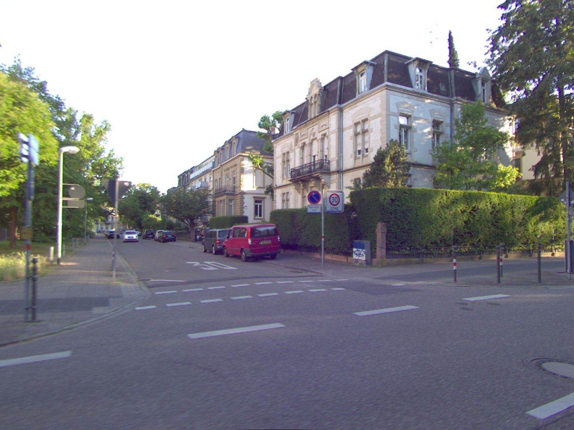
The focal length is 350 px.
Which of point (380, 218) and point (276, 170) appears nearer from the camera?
point (380, 218)

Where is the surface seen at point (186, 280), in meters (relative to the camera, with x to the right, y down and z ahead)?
(-3.17, 1.99, 11.07)

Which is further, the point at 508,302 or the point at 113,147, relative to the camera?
the point at 113,147

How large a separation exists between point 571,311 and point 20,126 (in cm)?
1352

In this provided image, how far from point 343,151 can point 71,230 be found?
2750 centimetres

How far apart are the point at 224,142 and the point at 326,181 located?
27.7m

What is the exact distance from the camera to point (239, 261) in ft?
59.1

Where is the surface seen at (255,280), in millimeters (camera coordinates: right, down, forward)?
(-957, 1926, 10777)

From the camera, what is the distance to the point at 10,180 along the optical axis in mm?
10574

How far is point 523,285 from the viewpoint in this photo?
9.64 meters

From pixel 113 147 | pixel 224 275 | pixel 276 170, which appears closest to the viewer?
pixel 224 275

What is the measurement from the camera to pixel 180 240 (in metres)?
44.0

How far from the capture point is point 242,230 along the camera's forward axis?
19.3m

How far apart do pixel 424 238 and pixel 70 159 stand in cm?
2318

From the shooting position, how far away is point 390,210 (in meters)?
15.0

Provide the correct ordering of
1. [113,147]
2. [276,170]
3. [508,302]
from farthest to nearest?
[113,147], [276,170], [508,302]

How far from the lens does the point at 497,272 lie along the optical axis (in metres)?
11.5

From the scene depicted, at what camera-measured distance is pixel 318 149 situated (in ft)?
94.6

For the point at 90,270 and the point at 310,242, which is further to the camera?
the point at 310,242

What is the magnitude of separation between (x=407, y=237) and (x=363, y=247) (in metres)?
2.05

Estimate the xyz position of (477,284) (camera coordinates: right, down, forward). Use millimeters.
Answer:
(5233, 1848, 9837)

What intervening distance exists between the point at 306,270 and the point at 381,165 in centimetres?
711

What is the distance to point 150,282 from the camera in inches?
430
